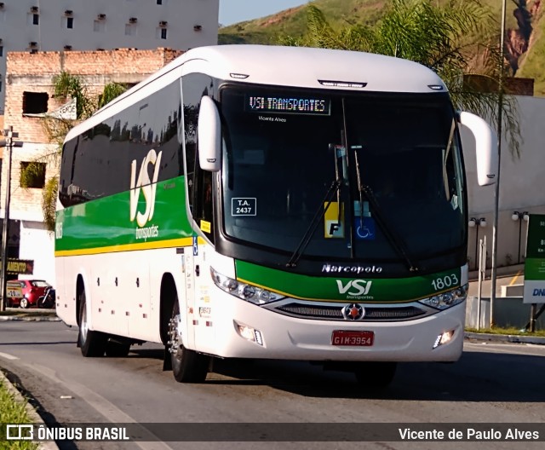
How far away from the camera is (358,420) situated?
35.2ft

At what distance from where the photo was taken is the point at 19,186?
66.2 meters

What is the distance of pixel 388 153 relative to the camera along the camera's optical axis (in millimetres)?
12477

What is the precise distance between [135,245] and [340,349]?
4897mm

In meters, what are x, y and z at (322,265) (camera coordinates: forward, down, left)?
(11.92, 0.41, -0.50)

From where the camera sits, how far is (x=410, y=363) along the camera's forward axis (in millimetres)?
17578

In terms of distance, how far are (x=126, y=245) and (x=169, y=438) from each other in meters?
7.30

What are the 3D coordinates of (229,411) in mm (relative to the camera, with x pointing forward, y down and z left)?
(11297, 1775, 410)

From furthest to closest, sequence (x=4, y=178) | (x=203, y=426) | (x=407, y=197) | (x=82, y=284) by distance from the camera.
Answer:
(x=4, y=178), (x=82, y=284), (x=407, y=197), (x=203, y=426)

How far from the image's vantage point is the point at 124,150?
17312 mm

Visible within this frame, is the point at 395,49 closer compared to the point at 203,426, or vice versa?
the point at 203,426

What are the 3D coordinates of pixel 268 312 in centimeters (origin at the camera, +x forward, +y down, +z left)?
(1188, 88, 4)

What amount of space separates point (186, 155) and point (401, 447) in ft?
17.4

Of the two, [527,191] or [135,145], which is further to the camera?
[527,191]

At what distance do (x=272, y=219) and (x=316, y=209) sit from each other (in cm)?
46

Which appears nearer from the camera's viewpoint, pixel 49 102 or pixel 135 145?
pixel 135 145

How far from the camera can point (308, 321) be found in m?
11.9

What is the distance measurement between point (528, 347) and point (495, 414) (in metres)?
14.3

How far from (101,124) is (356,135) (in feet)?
26.5

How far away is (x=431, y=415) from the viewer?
11.1 metres

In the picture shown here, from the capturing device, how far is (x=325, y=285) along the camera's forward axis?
39.0 feet

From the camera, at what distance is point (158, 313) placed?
1459cm

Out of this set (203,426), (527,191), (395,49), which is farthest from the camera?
(527,191)
